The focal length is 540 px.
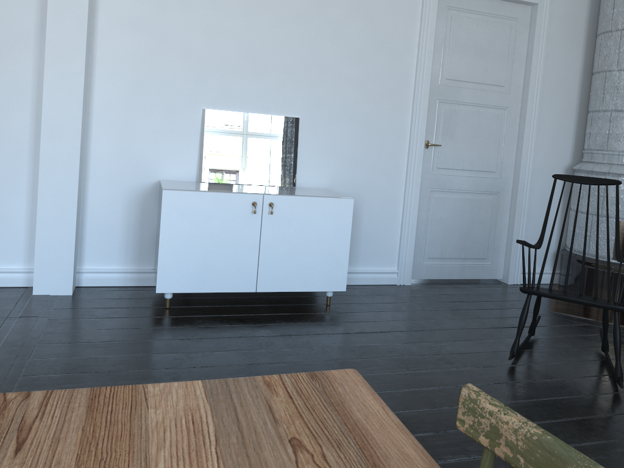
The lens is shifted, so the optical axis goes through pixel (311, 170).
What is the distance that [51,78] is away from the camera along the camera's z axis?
3.22 m

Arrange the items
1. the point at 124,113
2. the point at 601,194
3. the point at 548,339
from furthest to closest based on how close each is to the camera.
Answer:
the point at 601,194 → the point at 124,113 → the point at 548,339

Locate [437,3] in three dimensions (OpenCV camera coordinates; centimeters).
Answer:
(97, -128, 413)

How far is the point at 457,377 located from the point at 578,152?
9.43 ft

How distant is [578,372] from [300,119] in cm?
234

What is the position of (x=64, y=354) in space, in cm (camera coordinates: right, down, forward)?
(-116, 87, 251)

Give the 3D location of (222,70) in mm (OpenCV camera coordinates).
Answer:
(-622, -690, 3714)

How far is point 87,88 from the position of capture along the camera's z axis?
11.4 feet

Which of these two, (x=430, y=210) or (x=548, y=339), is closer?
(x=548, y=339)

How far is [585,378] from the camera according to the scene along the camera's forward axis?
2.73m

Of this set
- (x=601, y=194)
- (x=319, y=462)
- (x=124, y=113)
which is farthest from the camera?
(x=601, y=194)

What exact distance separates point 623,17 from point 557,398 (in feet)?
10.1

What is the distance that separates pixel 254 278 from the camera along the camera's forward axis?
3328 mm

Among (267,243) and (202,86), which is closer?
(267,243)

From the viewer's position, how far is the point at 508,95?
4.49 metres

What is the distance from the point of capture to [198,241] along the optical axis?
3205mm

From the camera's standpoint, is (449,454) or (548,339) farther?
(548,339)

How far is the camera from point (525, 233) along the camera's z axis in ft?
15.0

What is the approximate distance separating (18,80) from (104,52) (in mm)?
542

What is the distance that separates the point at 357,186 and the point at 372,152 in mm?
289

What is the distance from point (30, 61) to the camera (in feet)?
11.0

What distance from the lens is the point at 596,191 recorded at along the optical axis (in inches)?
167

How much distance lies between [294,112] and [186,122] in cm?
76
